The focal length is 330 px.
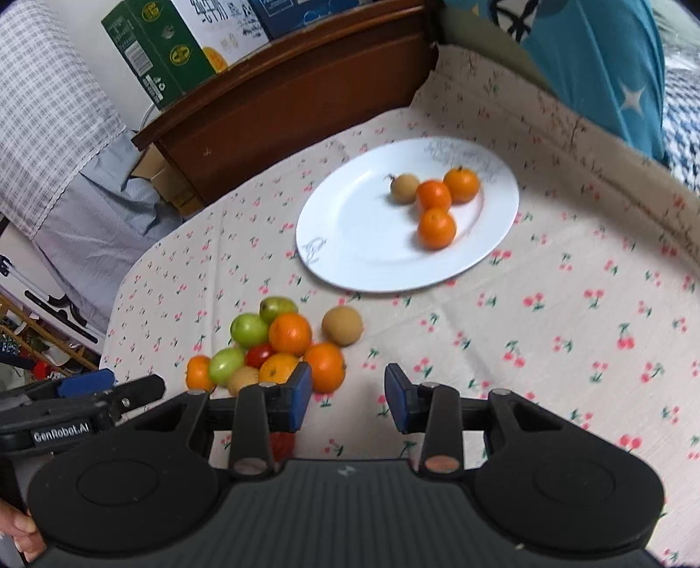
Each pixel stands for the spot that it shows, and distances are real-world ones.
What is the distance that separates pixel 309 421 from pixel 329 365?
4.4 centimetres

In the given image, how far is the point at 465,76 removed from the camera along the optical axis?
0.969 ft

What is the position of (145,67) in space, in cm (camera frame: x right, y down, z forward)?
(-28.2, -31.8, 30.9)

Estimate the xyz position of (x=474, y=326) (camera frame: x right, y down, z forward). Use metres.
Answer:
(0.081, 0.021, 0.195)

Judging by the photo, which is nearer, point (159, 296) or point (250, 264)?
point (250, 264)

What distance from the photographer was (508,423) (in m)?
0.068

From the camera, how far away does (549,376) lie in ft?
0.510

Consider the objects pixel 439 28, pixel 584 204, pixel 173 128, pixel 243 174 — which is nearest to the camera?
pixel 584 204

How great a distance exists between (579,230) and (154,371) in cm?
41.2

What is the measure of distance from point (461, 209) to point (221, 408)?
0.781ft

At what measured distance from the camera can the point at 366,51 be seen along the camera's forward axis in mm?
347

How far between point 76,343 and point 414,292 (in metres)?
0.998

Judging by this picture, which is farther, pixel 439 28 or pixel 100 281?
pixel 100 281

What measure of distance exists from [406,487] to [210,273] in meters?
0.348

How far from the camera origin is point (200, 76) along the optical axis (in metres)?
0.337

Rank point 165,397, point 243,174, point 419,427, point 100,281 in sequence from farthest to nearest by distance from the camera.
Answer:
point 100,281
point 243,174
point 165,397
point 419,427

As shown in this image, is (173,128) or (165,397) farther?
(173,128)

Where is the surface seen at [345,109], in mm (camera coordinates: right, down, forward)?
(-1, -265, 415)

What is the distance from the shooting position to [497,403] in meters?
0.079

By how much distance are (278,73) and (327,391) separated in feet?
1.318

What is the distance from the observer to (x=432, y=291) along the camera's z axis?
8.81 inches

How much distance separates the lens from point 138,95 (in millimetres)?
636

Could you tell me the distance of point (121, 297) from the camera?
42.5 centimetres
